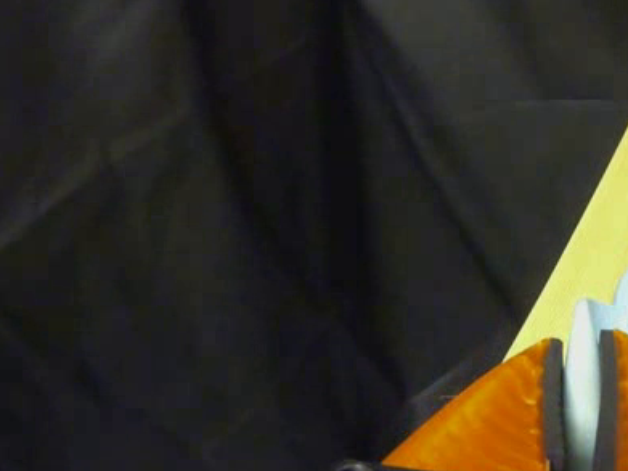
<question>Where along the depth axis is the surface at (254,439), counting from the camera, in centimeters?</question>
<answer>67.6</answer>
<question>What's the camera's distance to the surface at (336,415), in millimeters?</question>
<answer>781</answer>
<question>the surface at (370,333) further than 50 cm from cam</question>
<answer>Yes.</answer>
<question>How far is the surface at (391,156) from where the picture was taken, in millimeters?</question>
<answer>757</answer>
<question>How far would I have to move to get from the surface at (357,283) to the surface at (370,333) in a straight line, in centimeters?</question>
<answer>10.0</answer>
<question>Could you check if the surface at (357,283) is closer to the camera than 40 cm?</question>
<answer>No.</answer>
